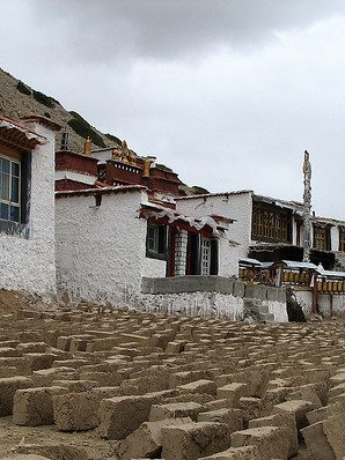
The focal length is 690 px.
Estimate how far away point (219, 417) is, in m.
4.707
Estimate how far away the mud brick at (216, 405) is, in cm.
514.8
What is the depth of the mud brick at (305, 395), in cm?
576.6
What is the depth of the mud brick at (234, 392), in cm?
566.4
